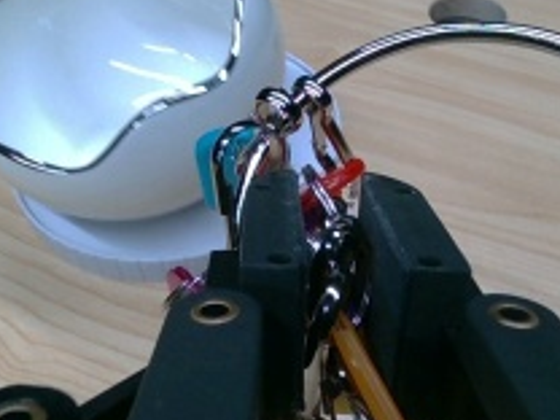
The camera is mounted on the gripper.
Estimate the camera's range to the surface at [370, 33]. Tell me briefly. 14.7 inches.
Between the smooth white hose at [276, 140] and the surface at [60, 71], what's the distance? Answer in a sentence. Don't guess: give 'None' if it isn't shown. None
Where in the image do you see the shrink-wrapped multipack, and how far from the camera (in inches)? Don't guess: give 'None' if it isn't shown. None
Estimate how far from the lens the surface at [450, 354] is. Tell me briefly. Looks like 3.1 inches.
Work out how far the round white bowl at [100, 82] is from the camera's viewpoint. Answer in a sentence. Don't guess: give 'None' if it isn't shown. It's 11.3 inches away.
